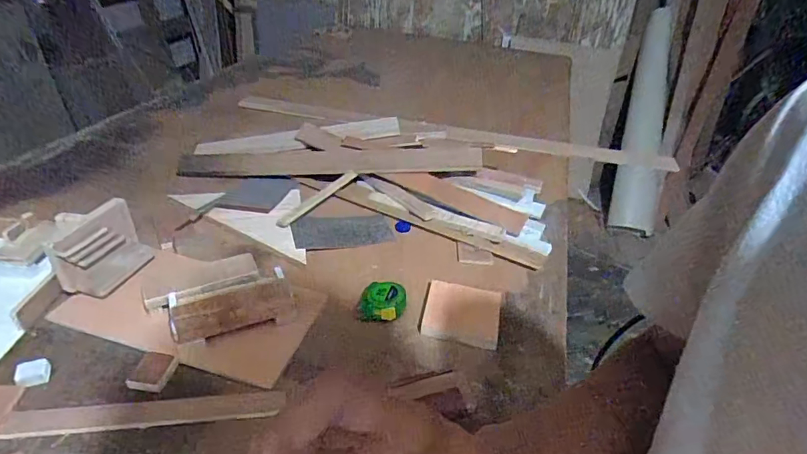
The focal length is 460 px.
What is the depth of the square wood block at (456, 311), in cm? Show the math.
Opposite edges: (423, 308), (499, 323)
Actual size ≈ 12.4 cm
Size in pixels = √((499 − 423)² + (323 − 308)²) = 77 px
Depth = focal length × actual size / size in pixels = 460 × 12.4 / 77 = 74.1 cm
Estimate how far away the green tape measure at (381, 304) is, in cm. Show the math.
Opposite edges: (358, 302), (406, 302)
Actual size ≈ 7.6 cm
Size in pixels = 406 − 358 = 48 px
Depth = focal length × actual size / size in pixels = 460 × 7.6 / 48 = 72.8 cm
